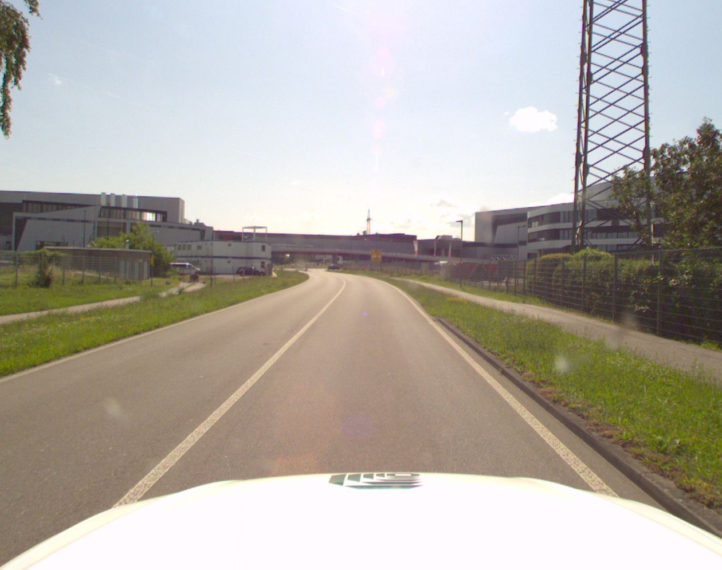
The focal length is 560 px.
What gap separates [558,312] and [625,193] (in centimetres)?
482

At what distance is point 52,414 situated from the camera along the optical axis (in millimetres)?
5955

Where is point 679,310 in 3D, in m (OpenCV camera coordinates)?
(7.53, 0.58, 13.07)

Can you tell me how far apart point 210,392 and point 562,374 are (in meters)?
4.27

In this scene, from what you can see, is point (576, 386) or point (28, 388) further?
point (28, 388)

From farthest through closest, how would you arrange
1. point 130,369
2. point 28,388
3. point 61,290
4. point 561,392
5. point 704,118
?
point 61,290 > point 704,118 > point 130,369 > point 28,388 > point 561,392

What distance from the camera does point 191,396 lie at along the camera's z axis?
6652 mm

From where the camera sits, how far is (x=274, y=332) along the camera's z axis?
1290cm

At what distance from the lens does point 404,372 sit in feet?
26.4

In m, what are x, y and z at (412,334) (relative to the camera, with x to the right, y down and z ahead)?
(1.16, 1.06, 12.40)

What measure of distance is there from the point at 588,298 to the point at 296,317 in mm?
9166

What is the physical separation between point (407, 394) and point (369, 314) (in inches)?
414

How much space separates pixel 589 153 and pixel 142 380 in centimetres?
2617

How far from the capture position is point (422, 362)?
8770 millimetres

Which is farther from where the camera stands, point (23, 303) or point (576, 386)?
point (23, 303)

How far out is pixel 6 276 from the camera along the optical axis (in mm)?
36643

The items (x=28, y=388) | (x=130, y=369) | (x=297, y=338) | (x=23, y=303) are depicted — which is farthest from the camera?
(x=23, y=303)

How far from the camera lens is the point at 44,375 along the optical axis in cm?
802

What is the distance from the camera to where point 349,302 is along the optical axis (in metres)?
22.9

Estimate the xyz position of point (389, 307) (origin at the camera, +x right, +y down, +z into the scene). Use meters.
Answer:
(1.03, 0.79, 19.97)

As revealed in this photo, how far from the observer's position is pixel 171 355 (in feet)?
31.7

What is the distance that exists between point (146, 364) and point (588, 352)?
7021mm

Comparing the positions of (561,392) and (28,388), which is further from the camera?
(28,388)
